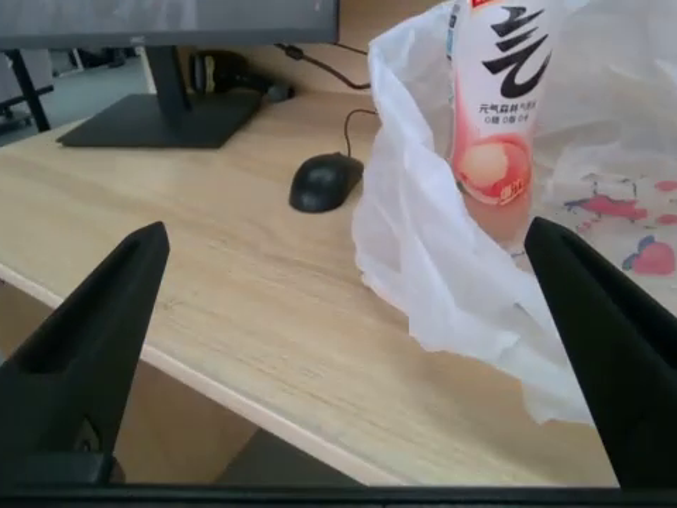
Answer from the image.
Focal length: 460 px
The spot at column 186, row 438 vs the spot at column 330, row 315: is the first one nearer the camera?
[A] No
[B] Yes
A

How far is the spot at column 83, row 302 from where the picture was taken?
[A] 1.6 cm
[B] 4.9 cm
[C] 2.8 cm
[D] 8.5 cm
D

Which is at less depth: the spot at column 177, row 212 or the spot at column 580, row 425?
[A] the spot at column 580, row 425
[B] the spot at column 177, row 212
A

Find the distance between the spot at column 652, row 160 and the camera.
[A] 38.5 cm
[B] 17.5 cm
A

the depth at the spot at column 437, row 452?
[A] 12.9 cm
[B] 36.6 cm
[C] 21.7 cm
C

